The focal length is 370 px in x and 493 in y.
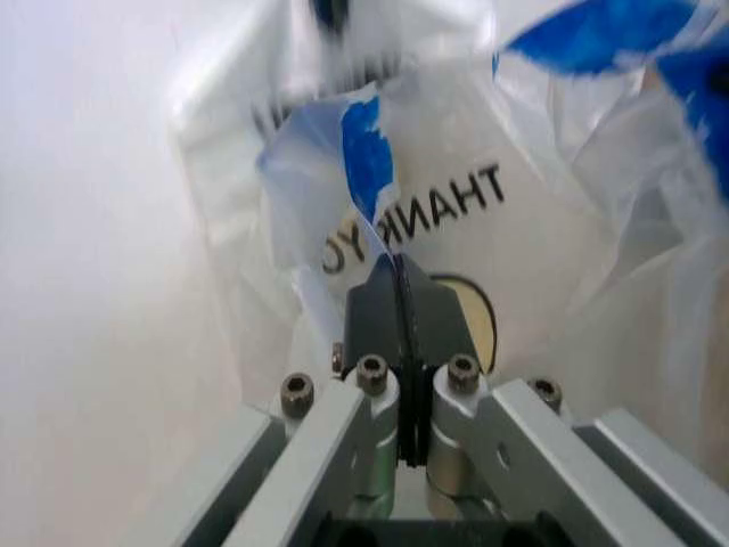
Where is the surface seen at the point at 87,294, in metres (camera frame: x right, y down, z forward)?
(-0.239, 0.013, 0.317)

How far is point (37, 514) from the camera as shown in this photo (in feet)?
1.224

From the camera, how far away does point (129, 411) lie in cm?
36.8

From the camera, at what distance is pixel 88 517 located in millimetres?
401

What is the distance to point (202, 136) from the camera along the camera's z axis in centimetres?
30.2

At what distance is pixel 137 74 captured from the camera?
27.6cm

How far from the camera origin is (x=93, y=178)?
11.36 inches

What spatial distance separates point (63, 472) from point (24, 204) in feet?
0.708

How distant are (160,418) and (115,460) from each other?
6.7cm

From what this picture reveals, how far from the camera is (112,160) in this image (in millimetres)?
290

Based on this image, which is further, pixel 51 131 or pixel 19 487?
pixel 19 487

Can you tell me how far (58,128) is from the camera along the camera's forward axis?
10.52 inches

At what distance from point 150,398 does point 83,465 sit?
9.5 centimetres

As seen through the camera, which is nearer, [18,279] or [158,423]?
[18,279]

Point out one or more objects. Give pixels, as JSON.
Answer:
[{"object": "bag", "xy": [535, 241]}]

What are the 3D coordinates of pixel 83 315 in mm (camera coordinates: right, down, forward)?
(-245, 26, 322)

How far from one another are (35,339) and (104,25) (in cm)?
20.5
